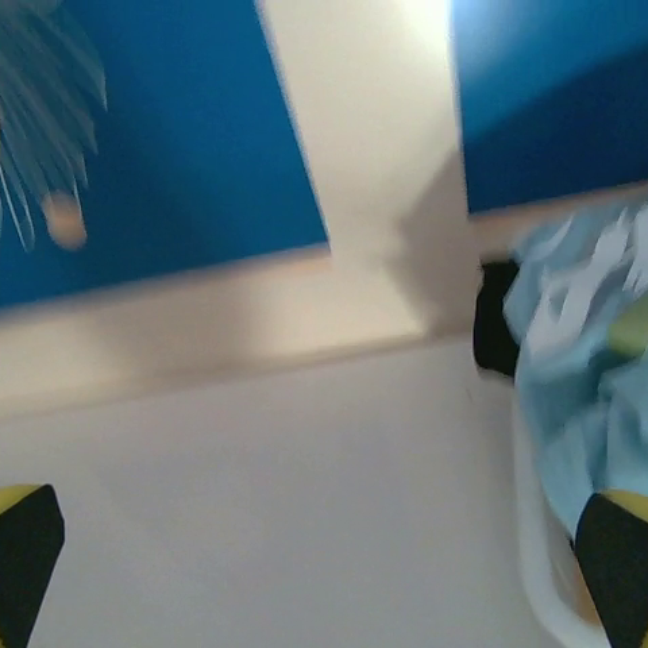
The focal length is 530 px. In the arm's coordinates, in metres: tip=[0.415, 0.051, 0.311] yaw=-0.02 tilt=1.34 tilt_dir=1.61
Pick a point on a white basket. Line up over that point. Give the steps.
White basket: pixel (536, 567)
Where the gripper would land: below the picture
Gap right in the picture ≈ 0.063 m
Gap up in the picture ≈ 0.075 m
Picture right, in the arm's axes = (cos(yaw), sin(yaw)) = (cos(-0.02), sin(-0.02)) = (1.000, -0.020)
Picture up, in the arm's axes = (-sin(yaw), cos(yaw)) = (0.020, 1.000)
Move = gap right × picture right + gap up × picture up = 0.063 × (1.000, -0.020) + 0.075 × (0.020, 1.000) = (0.065, 0.074) m
New position = tip + move = (0.415, 0.051) + (0.065, 0.074) = (0.480, 0.125) m
Length of the move = √(0.065² + 0.074²) = 0.098 m
Lined up already (within 0.02 m)? 0.098 ≥ 0.02, so no
